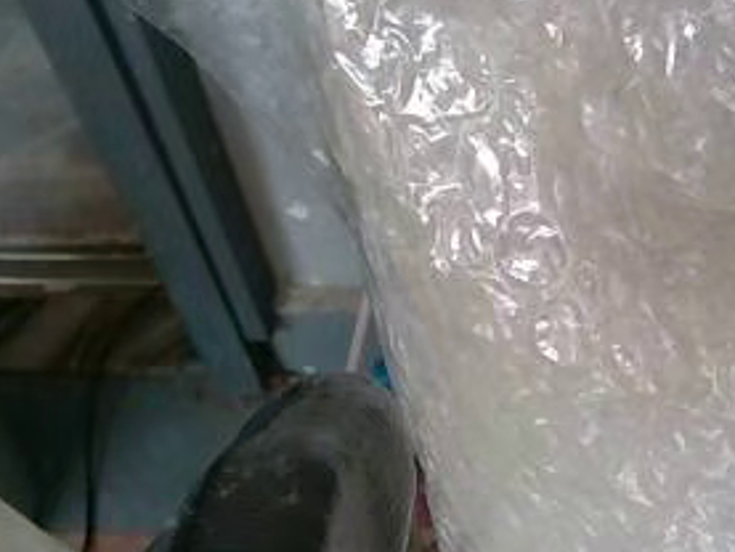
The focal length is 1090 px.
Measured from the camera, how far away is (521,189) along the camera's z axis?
135mm

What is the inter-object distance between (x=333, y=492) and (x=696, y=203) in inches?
2.64

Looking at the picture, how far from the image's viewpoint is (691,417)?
0.467ft

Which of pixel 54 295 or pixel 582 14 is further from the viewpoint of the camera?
pixel 54 295

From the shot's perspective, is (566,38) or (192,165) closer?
(566,38)

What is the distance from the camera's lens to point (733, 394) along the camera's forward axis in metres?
0.137

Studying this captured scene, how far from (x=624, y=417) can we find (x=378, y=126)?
0.173 feet

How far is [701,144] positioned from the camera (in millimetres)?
120

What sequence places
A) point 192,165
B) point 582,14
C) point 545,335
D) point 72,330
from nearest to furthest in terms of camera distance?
point 582,14
point 545,335
point 192,165
point 72,330

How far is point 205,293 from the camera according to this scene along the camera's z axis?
3.063 feet

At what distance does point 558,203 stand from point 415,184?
0.021m

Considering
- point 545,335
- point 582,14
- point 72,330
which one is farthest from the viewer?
point 72,330

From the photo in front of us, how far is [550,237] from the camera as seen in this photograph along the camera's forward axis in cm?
13.7

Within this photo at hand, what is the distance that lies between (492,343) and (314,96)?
0.042 metres

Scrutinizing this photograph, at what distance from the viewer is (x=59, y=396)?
3.311 feet

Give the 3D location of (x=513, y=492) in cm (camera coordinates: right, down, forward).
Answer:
(2.4, 3.5, 17.2)

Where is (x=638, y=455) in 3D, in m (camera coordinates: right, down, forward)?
(0.039, 0.026, 0.151)

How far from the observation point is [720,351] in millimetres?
135

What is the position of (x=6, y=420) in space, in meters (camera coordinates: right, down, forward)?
(-0.315, 0.130, 1.004)

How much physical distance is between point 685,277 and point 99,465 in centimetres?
88.4

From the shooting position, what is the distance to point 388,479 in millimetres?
106

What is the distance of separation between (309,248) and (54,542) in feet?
2.053
